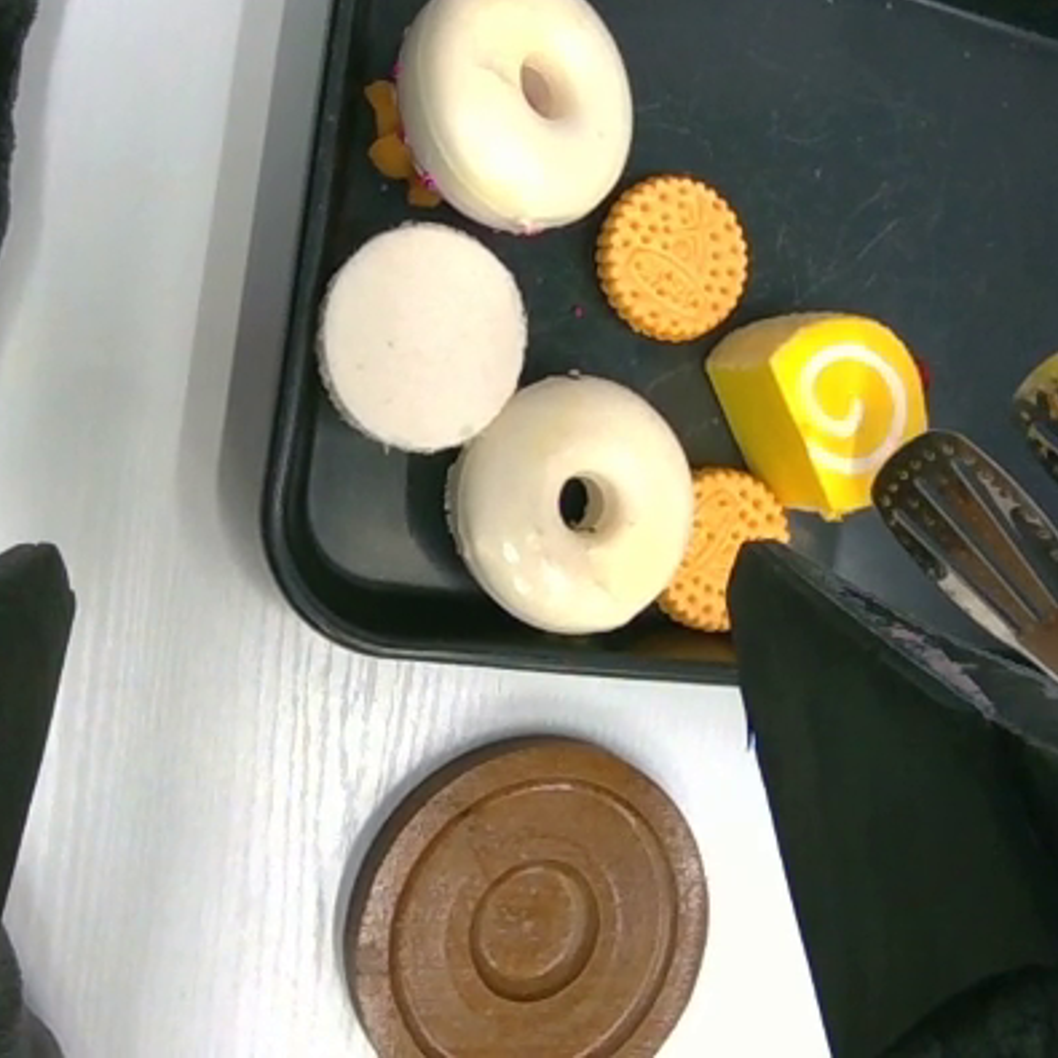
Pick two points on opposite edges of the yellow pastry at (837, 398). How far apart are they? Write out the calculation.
Real span ≈ 5.4 cm
Endpoints: (742, 446), (912, 361)
Span in pixels = √((912 - 742)² + (446 - 361)²) = 190 px
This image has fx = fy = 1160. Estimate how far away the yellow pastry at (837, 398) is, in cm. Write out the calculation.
Distance = focal length × real span / span in pixels = 1160 × 5.4 / 190 = 33.0 cm
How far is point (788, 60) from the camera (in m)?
0.366
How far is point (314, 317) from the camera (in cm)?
29.2
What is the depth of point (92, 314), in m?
0.298
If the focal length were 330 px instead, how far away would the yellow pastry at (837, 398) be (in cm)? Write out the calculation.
Distance = focal length × real span / span in pixels = 330 × 5.4 / 190 = 9.4 cm
